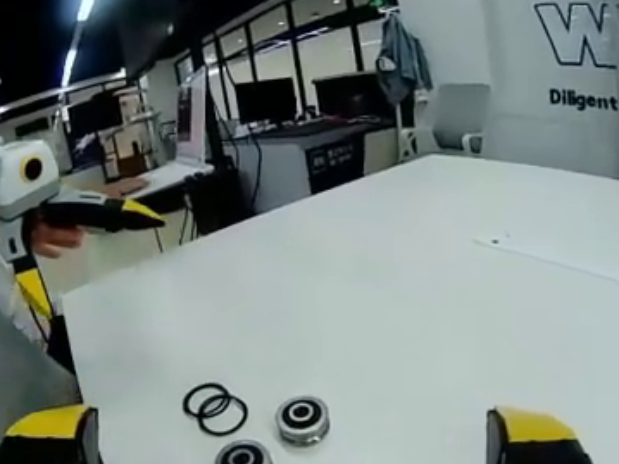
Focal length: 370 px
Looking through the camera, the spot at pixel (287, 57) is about 4.21 meters away.
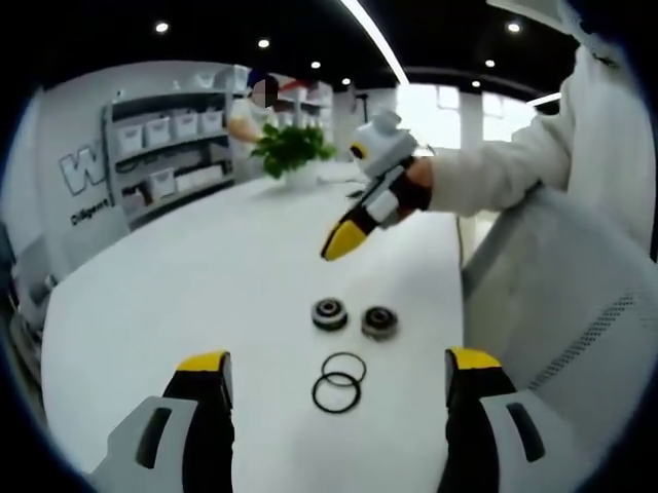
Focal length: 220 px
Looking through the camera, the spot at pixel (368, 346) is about 0.22 meters away.
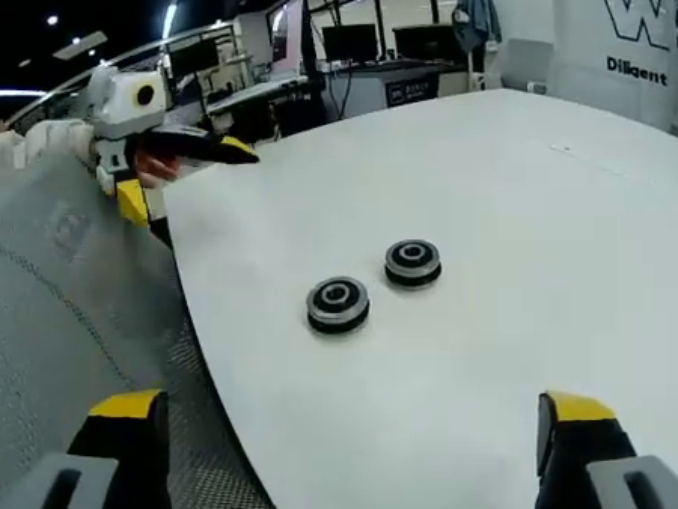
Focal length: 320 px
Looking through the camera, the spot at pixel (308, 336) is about 0.21 meters away.
